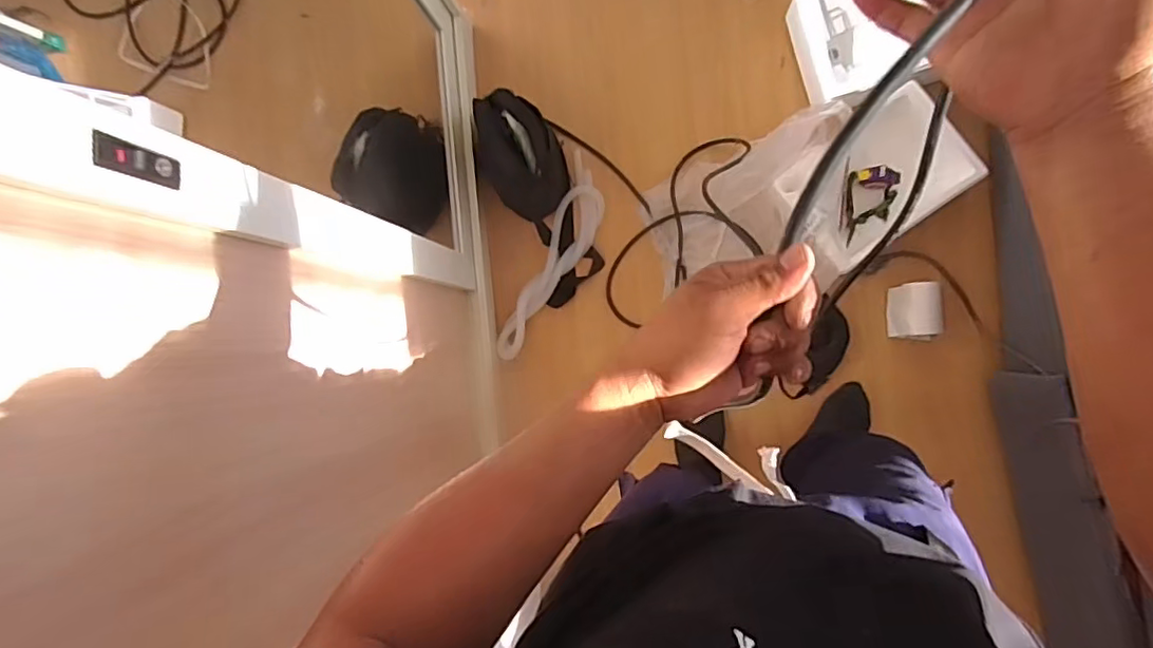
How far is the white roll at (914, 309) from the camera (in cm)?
125.3
